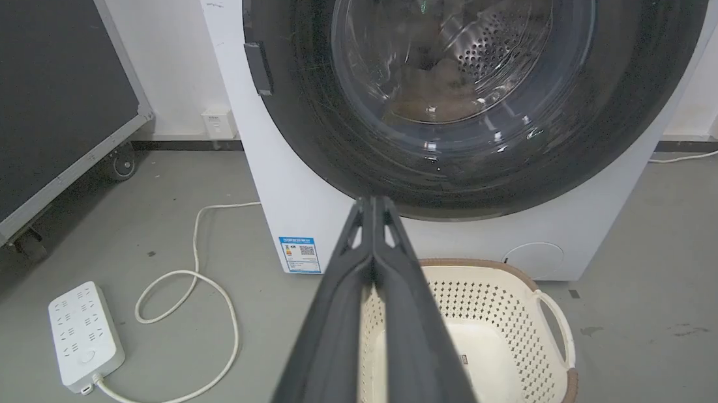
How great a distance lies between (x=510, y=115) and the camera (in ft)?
1.46

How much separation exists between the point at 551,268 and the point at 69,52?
4.162 ft

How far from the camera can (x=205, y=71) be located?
1019 millimetres

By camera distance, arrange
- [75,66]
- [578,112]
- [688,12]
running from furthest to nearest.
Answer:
1. [75,66]
2. [578,112]
3. [688,12]

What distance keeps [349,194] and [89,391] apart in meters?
0.59

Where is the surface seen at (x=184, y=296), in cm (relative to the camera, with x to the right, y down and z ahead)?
(-37.9, 20.7, 72.0)

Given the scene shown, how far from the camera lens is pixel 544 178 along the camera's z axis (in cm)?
42.4

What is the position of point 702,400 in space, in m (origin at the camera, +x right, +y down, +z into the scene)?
(0.563, 0.330, 0.468)

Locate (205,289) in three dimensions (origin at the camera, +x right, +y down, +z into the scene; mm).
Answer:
(-340, 195, 732)

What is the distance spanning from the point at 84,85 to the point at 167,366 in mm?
788

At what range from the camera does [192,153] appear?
121.1 cm

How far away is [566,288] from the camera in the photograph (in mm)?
653

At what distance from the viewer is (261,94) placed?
405mm

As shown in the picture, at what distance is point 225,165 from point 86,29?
527 mm

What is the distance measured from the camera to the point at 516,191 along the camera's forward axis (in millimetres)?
444

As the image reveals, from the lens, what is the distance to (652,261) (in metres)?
0.68

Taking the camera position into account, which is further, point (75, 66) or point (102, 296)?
point (75, 66)

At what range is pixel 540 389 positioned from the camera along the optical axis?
1.473 feet

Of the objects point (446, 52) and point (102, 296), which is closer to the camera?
point (446, 52)

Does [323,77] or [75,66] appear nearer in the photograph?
[323,77]

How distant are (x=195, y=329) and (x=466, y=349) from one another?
1.721 feet

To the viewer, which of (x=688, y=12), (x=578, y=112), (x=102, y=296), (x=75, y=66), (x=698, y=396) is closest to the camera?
(x=688, y=12)

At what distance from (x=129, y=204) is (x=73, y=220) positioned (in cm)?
15.8
